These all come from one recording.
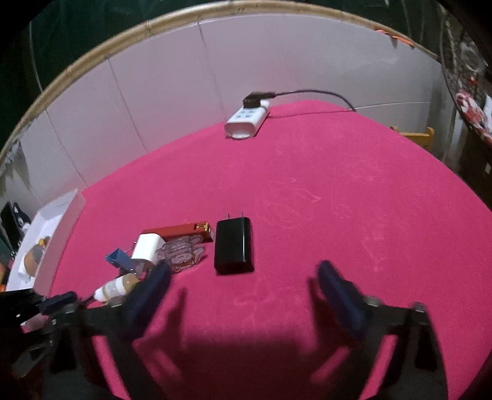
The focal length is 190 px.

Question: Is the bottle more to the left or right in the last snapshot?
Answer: left

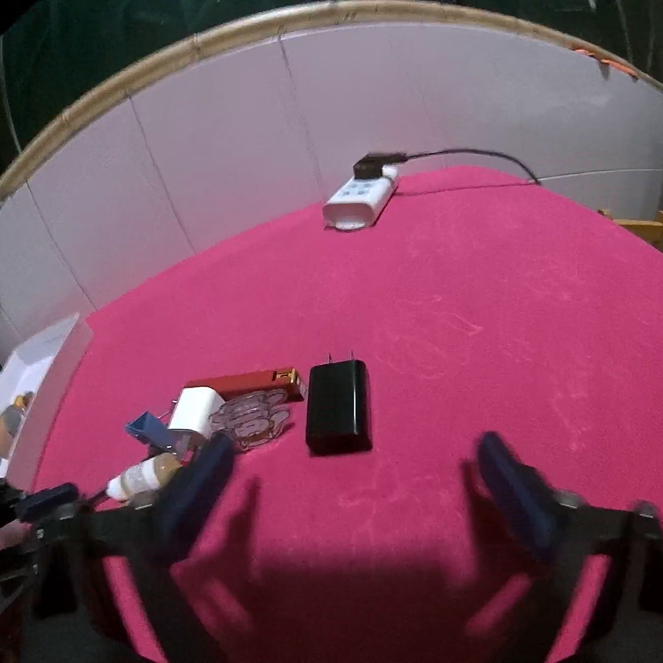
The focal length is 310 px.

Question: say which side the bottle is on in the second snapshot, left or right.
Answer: left

